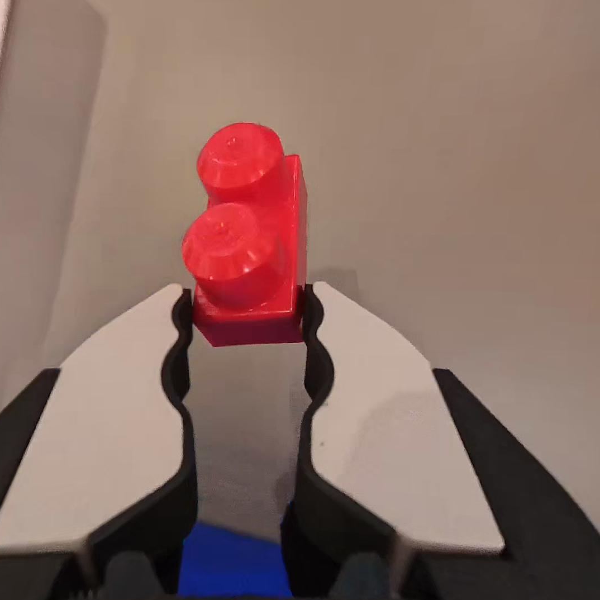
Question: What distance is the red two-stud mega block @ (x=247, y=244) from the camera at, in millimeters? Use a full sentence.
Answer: From the viewpoint of this photo, the red two-stud mega block @ (x=247, y=244) is 115 mm away.

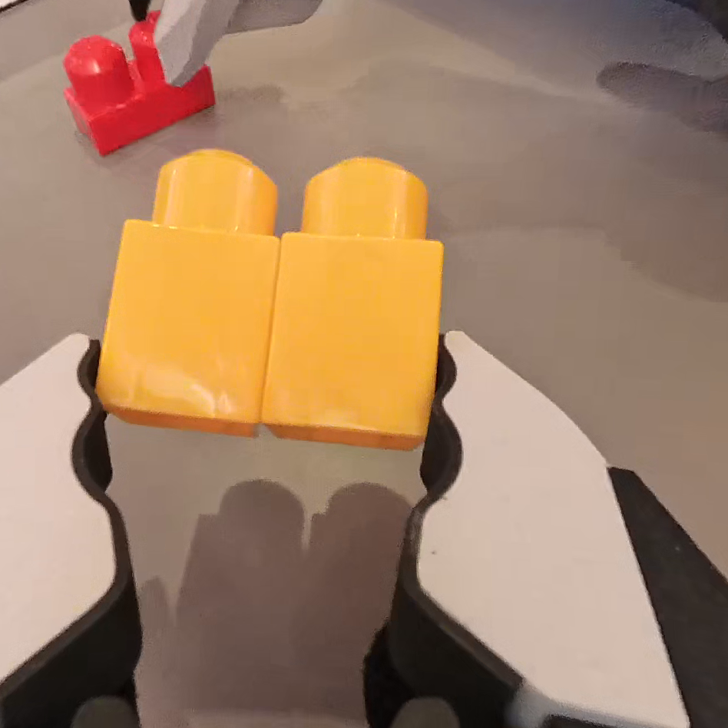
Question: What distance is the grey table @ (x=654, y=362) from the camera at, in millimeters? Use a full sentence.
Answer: From the viewpoint of this photo, the grey table @ (x=654, y=362) is 228 mm away.

